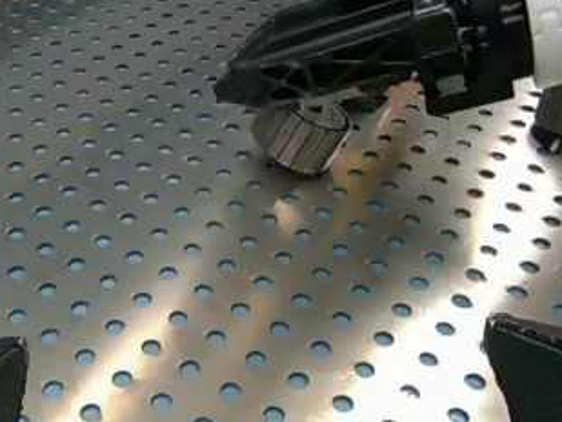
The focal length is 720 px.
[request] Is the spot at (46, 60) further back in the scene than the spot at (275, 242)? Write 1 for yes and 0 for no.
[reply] 1
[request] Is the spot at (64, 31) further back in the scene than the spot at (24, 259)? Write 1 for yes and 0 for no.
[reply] 1
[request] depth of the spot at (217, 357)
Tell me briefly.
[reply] 22.4 centimetres from the camera.
